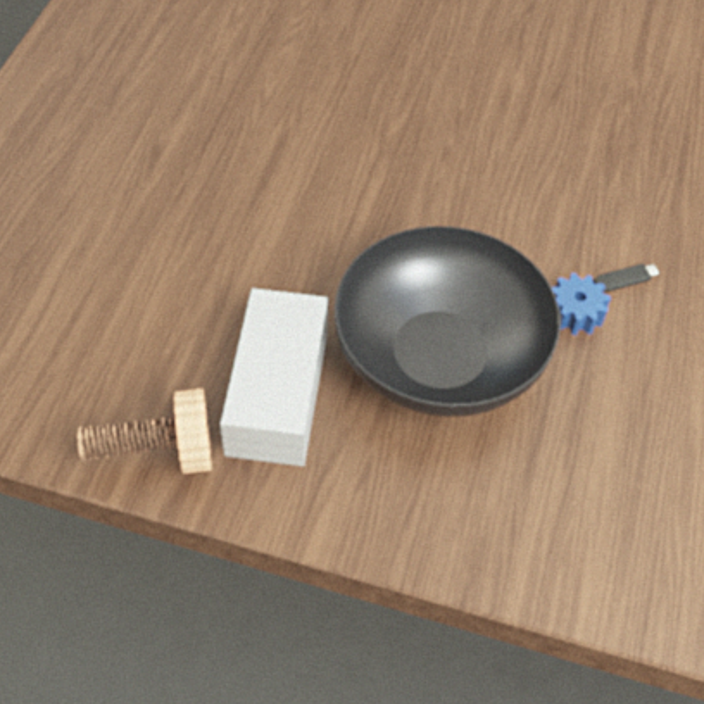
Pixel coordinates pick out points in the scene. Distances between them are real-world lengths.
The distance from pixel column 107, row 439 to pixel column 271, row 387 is 99 millimeters.
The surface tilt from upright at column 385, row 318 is 65 degrees.
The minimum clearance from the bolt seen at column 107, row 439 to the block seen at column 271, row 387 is 8 millimeters.
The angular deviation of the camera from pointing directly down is 35 degrees.
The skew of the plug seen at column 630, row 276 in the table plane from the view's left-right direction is 19 degrees.
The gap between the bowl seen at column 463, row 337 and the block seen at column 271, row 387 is 5 millimeters.
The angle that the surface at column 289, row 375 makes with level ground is 0 degrees.
